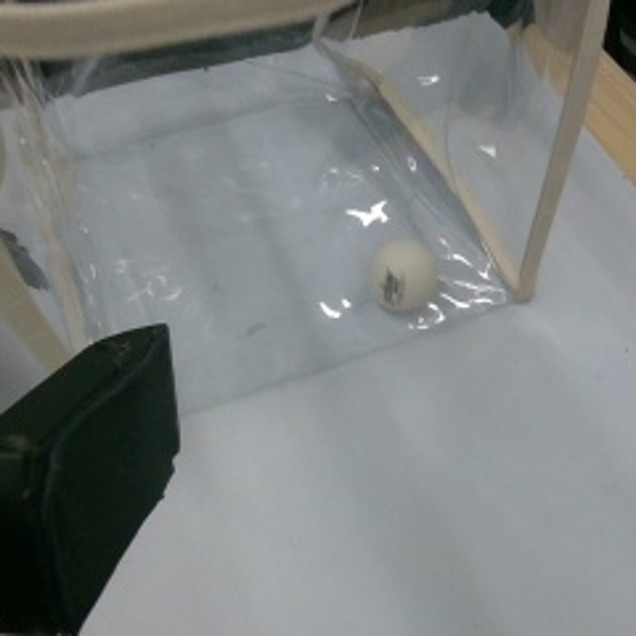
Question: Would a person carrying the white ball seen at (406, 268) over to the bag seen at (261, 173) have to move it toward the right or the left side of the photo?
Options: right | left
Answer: left

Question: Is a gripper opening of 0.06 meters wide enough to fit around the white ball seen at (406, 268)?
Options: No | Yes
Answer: Yes

